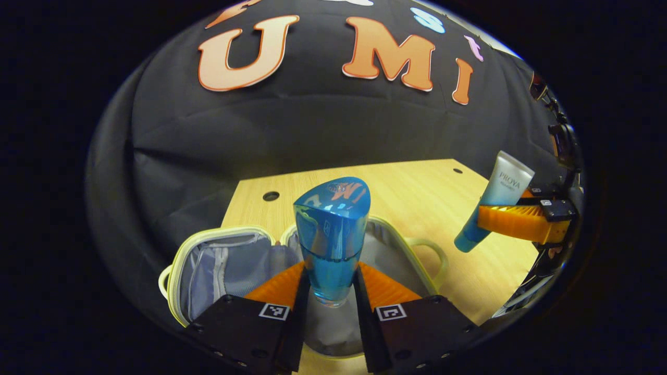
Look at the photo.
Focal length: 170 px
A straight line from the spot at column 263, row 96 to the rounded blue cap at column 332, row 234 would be 54.5 centimeters long.
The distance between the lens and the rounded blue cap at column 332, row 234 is 7.8 centimeters.
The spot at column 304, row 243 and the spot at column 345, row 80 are 56.5 centimeters apart.
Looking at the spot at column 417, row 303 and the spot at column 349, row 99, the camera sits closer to the spot at column 417, row 303.
